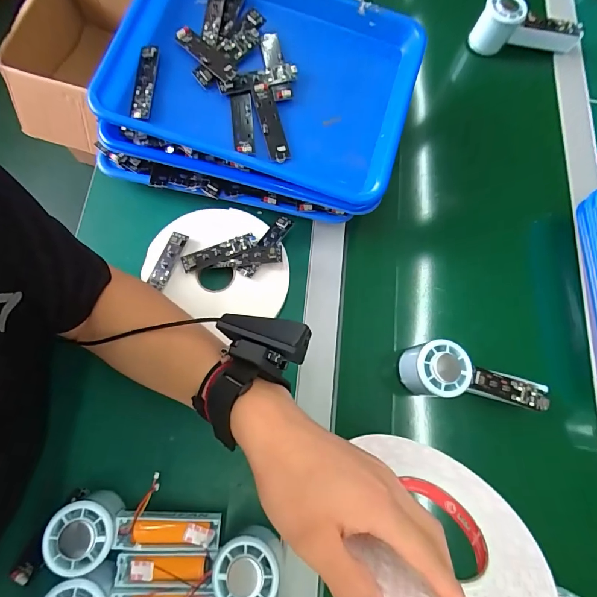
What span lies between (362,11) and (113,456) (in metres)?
0.58

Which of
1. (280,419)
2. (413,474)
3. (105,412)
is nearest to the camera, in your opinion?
(280,419)

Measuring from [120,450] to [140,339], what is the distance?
16.0 centimetres

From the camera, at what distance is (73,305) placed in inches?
12.73

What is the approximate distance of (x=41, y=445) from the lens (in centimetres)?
35.9

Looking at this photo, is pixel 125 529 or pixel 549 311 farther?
pixel 549 311

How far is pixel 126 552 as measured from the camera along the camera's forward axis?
34.8 cm

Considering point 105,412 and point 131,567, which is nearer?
point 131,567

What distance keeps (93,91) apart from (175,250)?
181 mm

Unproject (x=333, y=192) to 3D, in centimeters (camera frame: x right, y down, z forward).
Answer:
(3.7, -11.4, 39.3)

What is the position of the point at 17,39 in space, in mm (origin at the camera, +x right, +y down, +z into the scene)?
(-858, -792, 1059)

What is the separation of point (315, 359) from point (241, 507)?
0.603 feet

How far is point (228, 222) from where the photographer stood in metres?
0.45

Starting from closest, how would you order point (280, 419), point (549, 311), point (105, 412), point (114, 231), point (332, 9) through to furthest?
point (280, 419), point (105, 412), point (332, 9), point (114, 231), point (549, 311)

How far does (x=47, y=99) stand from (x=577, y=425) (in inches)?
49.79

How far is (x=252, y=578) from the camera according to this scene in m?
0.32

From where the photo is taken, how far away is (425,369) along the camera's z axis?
38.5 cm

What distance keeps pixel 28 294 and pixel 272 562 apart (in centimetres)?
30.7

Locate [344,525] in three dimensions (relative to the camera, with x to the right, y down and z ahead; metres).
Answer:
(0.025, 0.129, 0.214)

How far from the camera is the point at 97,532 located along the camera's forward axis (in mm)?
324

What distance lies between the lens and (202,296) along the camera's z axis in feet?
1.40

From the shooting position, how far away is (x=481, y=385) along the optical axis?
1.307ft
